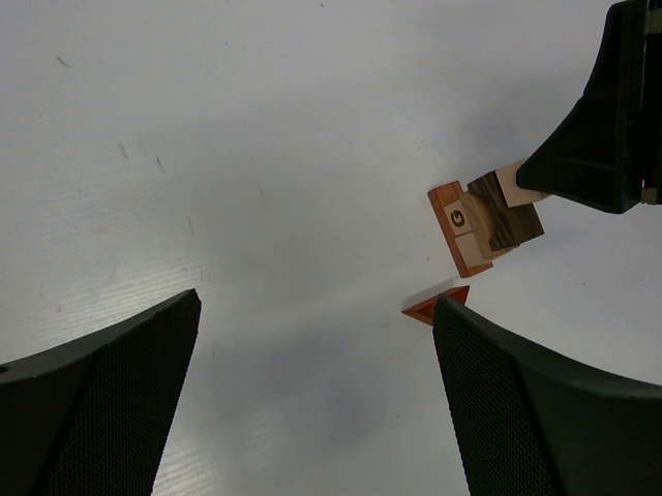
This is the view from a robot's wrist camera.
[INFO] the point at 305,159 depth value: 14.3 inches.
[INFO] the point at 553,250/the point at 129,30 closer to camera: The point at 129,30.
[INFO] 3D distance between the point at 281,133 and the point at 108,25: 6.6 inches.
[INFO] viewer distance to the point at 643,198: 8.1 inches.
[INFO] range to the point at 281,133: 14.3 inches.
